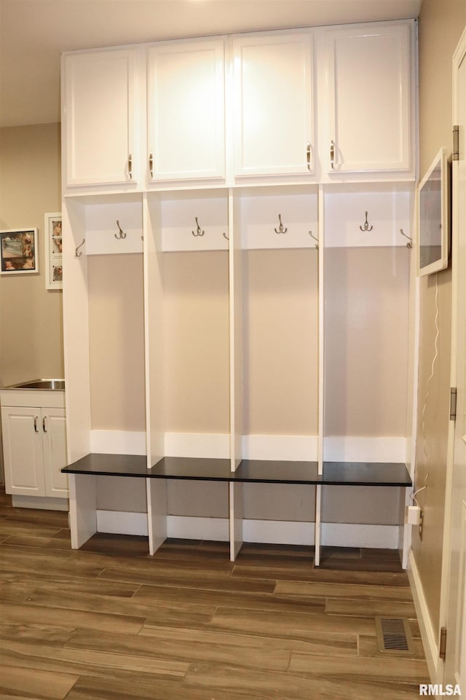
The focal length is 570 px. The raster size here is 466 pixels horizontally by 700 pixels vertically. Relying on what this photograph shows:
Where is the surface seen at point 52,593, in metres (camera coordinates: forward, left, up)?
(2.88, 0.92, -1.24)

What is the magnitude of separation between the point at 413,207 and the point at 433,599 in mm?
1941

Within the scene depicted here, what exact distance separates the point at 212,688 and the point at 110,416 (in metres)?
1.81

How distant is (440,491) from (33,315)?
3.26 meters

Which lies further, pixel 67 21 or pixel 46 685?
pixel 67 21

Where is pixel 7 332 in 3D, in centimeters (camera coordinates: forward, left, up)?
(439, 175, 14)

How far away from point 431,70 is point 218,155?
1096 mm

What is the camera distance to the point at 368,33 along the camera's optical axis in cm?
287

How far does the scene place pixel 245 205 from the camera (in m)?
3.31

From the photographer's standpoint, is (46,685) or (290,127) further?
(290,127)

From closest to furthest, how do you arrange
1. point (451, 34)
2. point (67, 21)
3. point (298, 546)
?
1. point (451, 34)
2. point (67, 21)
3. point (298, 546)

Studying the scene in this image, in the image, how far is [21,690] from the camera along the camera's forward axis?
7.11 feet

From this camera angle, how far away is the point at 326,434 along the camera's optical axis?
3.30m

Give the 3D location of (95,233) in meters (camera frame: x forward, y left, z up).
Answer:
(3.52, 0.85, 0.72)

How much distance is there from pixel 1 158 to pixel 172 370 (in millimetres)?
2257

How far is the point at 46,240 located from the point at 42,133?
2.56 ft

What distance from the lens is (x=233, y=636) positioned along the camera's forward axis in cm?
248

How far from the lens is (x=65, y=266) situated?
3.33 m

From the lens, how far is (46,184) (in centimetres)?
422

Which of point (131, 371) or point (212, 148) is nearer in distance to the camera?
point (212, 148)

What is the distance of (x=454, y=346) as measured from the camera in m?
1.92

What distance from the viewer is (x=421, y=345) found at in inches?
112

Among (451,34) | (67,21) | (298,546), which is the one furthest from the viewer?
(298,546)
